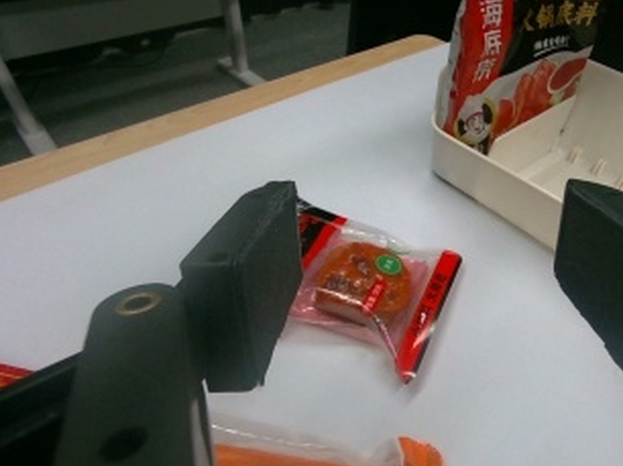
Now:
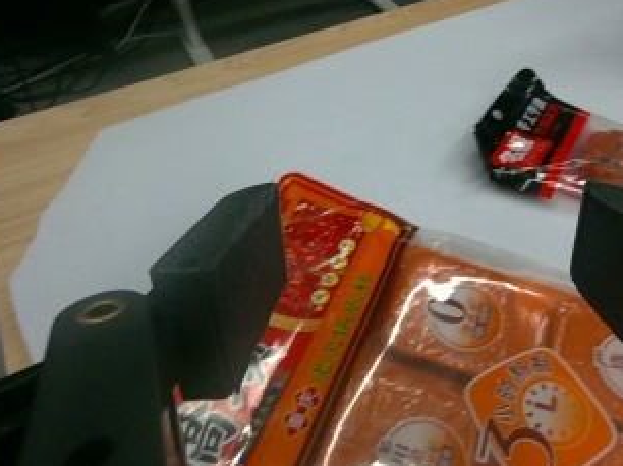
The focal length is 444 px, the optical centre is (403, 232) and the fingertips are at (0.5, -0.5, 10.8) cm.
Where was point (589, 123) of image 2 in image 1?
[338, 233]
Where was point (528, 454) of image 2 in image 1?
out of view
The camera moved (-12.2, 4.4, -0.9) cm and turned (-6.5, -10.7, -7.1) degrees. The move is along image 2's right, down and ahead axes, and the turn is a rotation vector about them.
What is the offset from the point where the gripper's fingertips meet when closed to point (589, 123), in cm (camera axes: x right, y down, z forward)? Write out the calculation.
In image 1: (338, 233)
Lens distortion: small
Corrected for the turn = (338, 233) rotated by (6.5, 10.7, 7.1) degrees = (425, 180)
Shift in x = 425 - 589 = -164 px
Pixels from centre = 425 - 403 = 22 px
Depth = (focal length * move right - pixels from centre * move ahead) / shift = (444 * (-12.2) - 22 * (-0.9)) / (-164) = (-5416.8 - (-19.8)) / (-164) = -5397 / (-164) = 32.9 cm
Right of the camera: about 13.9 cm
Down from the camera: about -8.2 cm
From the fingertips = (right, down, depth) - fingertips = (13.9, -8.2, 32.9) - (0.5, -0.5, 10.8) = (13.4, -7.7, 22.1) cm
Would the fingertips close on that exact spot? no
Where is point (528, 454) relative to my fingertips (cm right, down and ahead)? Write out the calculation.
In image 1: out of view, so can't triangulate
Estimated depth: about 17.2 cm
Right of the camera = (x - centre x) * depth / focal length = (528 - 403) * 17.2 / 444 = 4.8 cm
Down from the camera = (y - centre y) * depth / focal length = (454 - 232) * 17.2 / 444 = 8.6 cm
From the fingertips = (right, down, depth) - fingertips = (4.8, 8.6, 17.2) - (0.5, -0.5, 10.8) = (4.3, 9.1, 6.4) cm
Would the fingertips close on that exact spot? no
